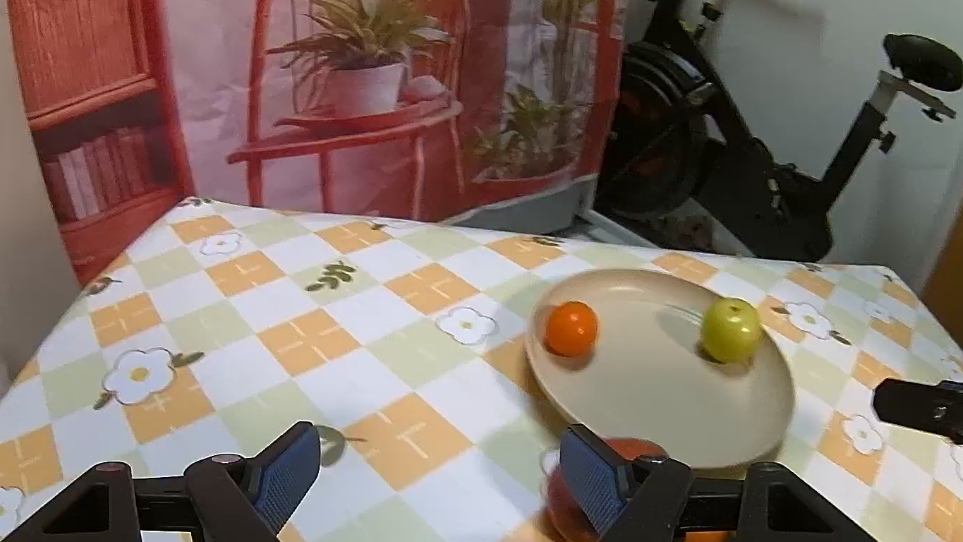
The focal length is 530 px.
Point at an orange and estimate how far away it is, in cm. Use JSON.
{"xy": [571, 326], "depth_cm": 34.1}
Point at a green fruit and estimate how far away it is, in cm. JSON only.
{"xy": [731, 326], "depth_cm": 33.6}
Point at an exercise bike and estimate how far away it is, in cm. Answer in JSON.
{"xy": [661, 151], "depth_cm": 127.2}
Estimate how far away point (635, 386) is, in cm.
33.7
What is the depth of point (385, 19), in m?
0.771
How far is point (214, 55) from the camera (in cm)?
63.4
